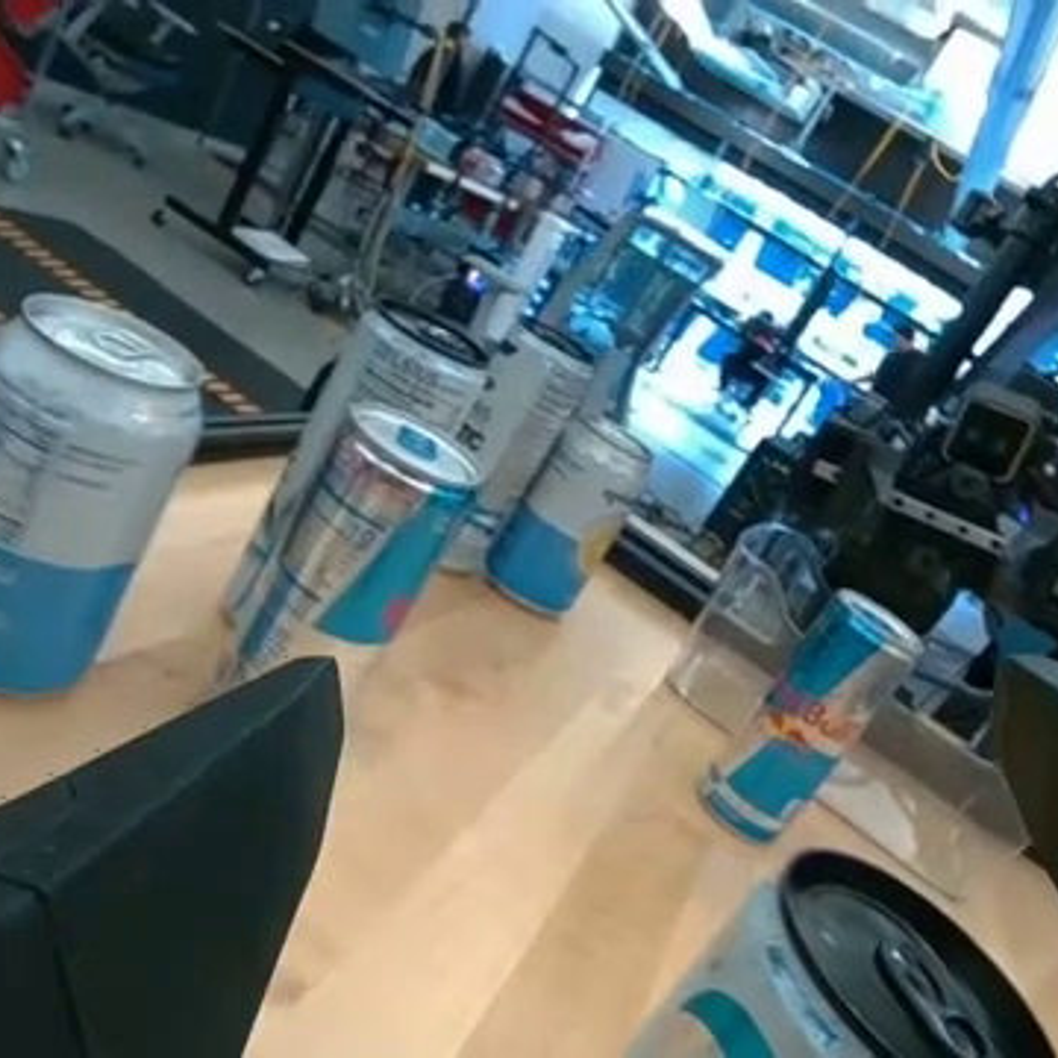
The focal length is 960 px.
1. If crop_x is updated from the soda can at (72, 451)'s center x to the blue-tabbed can at (559, 530)'s center x, does the crop move toward the right or left?
right
2. Putting the soda can at (72, 451) and the blue aluminium can at (859, 648) in a lunchbox without changing their sideways order in the image, on which side does the soda can at (72, 451) end up: left or right?
left
3. First claim: the blue-tabbed can at (559, 530) is not nearer the camera than the soda can at (72, 451). Second claim: the soda can at (72, 451) is not nearer the camera than the blue-tabbed can at (559, 530). Which is mistaken, the second claim or the first claim?
the second claim
4. Which side of the blue aluminium can at (859, 648) do I nudge, right or left, so it ends up farther from the middle of the image?
left
5. Would the blue-tabbed can at (559, 530) lead if the blue-tabbed can at (559, 530) and the soda can at (72, 451) got reeled in toward the camera together?
no
